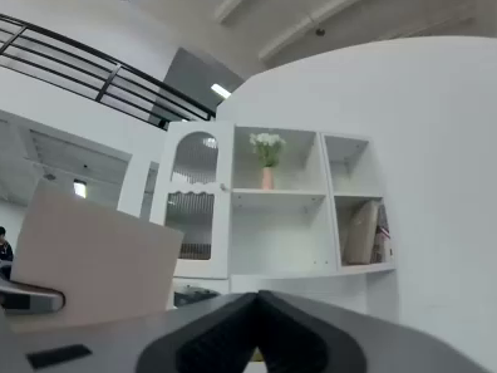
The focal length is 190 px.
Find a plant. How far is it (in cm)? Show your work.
Position in the image: (267, 145)
Opposite edges: (267, 133), (267, 166)
Apparent size = 166 - 133 = 33 px
Physical size ≈ 14.2 cm
Depth = focal length * physical size / apparent size = 190 * 14.2 / 33 = 81.8 cm
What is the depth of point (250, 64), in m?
4.173
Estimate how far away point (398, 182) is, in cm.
82.4
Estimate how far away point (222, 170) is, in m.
0.733
